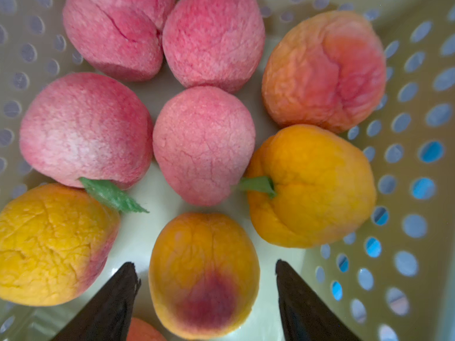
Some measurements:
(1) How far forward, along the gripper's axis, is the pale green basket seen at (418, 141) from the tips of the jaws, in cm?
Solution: 1.9
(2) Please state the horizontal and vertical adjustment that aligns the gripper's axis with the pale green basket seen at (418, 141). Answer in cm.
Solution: right 9.2 / up 5.6
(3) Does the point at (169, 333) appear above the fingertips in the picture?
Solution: no
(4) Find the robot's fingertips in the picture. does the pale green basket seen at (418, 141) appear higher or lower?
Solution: higher
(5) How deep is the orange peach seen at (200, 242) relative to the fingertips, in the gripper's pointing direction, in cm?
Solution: 1.1
